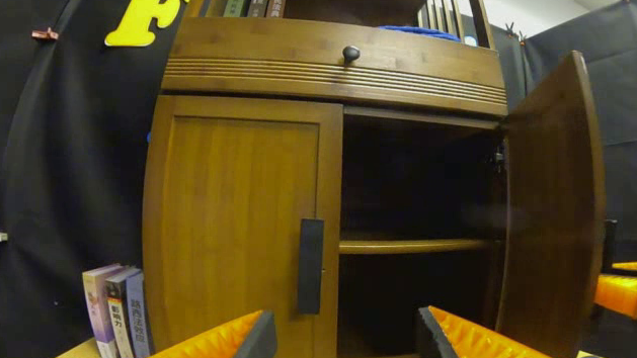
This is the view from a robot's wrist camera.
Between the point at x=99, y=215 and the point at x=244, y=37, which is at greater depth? point at x=99, y=215
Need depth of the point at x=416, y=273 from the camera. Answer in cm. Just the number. 82.7
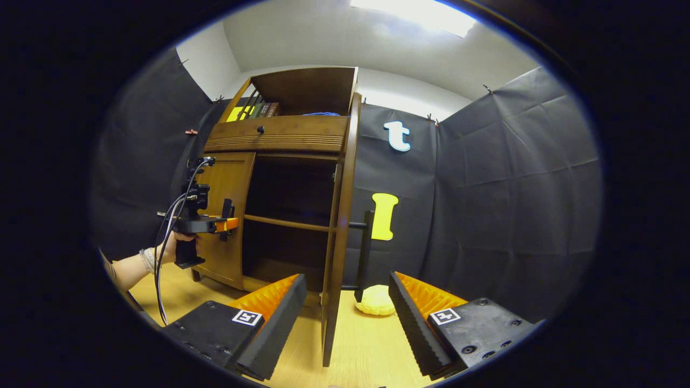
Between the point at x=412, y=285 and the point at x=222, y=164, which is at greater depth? point at x=222, y=164
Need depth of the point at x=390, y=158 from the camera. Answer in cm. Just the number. 114.0
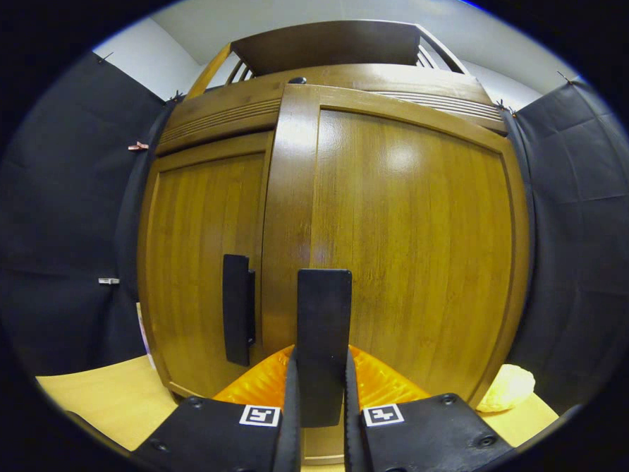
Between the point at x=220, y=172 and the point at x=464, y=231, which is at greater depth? point at x=220, y=172
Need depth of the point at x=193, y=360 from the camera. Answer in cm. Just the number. 24.0
